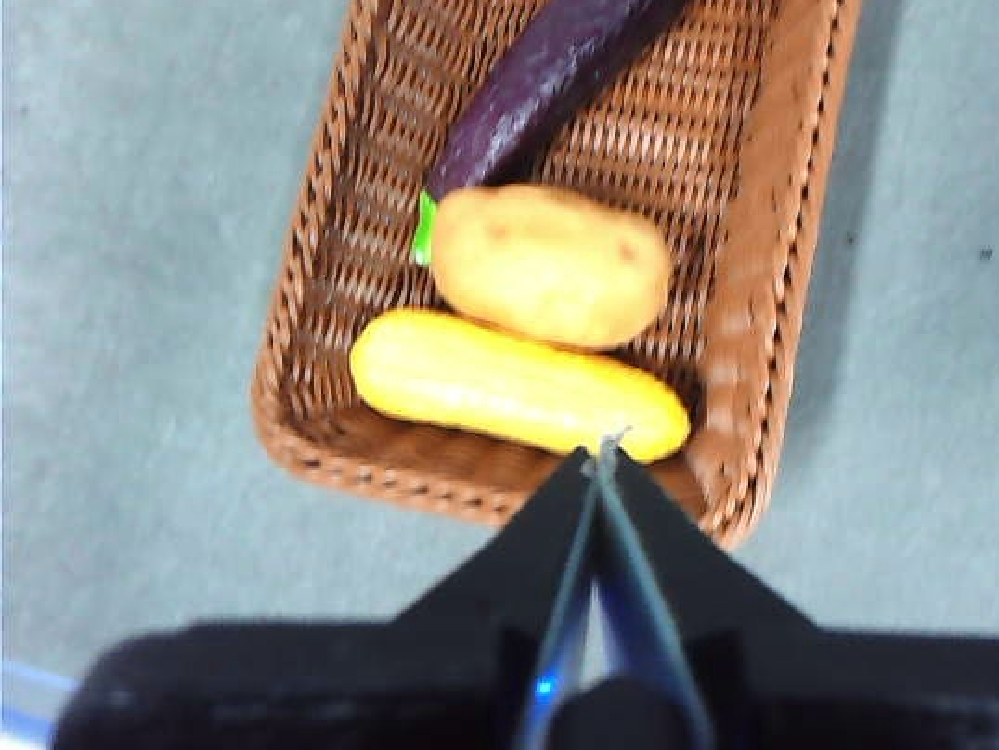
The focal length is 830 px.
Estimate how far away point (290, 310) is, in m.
0.313
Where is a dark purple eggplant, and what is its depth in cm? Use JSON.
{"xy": [567, 51], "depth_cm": 33.1}
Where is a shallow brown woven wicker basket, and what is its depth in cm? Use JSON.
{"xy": [576, 175], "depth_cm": 36.2}
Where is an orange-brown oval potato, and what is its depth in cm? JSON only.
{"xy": [552, 264], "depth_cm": 29.4}
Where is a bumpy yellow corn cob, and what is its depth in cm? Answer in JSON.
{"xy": [517, 387], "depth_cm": 30.6}
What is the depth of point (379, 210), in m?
0.344
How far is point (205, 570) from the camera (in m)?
0.364
